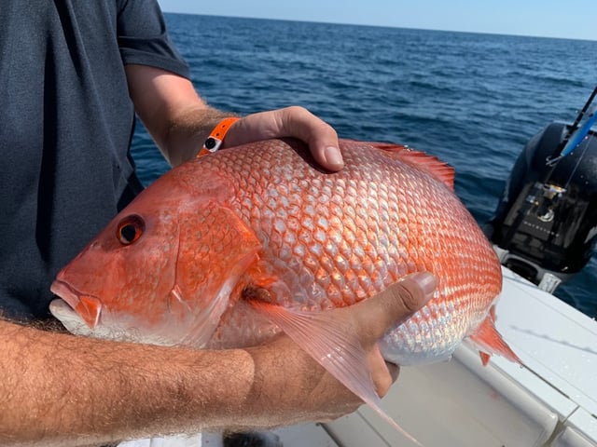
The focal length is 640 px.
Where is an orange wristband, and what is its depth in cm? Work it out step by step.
Position in the image: (216, 136)
Endpoints: (201, 155), (234, 116)
Apparent size = √((234 − 201)² + (155 − 116)²) = 51 px
True size ≈ 6.6 cm
Depth = focal length × true size / apparent size = 640 × 6.6 / 51 = 82.8 cm
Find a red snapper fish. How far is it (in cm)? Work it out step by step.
Position in the image: (289, 259)
Endpoints: (58, 274), (494, 255)
Apparent size = √((494 − 58)² + (274 − 255)²) = 436 px
True size ≈ 42.6 cm
Depth = focal length × true size / apparent size = 640 × 42.6 / 436 = 62.5 cm
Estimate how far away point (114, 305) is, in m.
0.590
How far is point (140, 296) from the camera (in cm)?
59.2
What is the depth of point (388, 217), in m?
0.655
